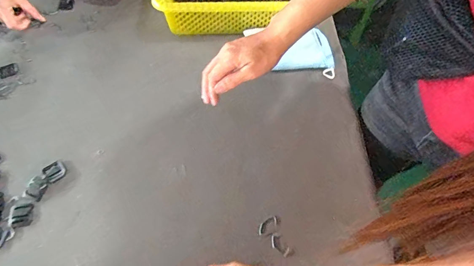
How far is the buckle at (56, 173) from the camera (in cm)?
51.1
